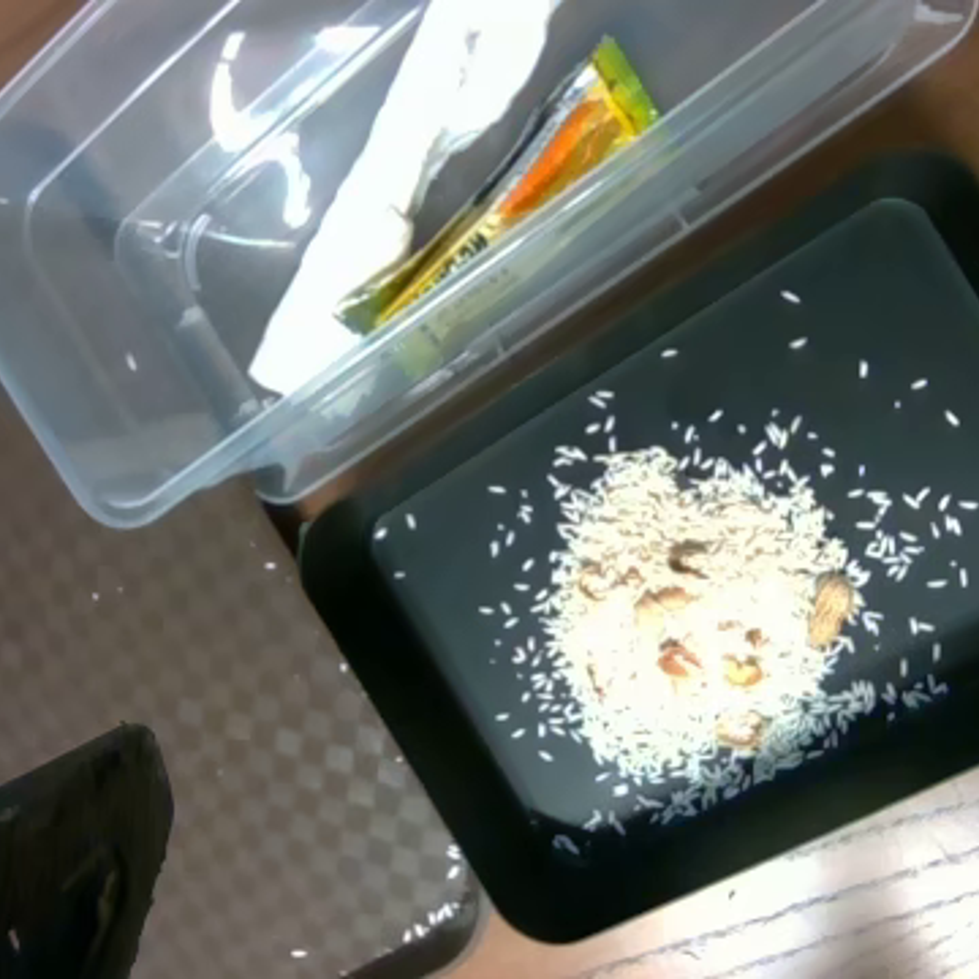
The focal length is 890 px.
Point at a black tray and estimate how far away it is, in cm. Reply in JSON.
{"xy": [885, 273], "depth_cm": 30.6}
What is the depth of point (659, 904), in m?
0.33
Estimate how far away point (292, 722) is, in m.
0.39
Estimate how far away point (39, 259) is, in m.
0.30
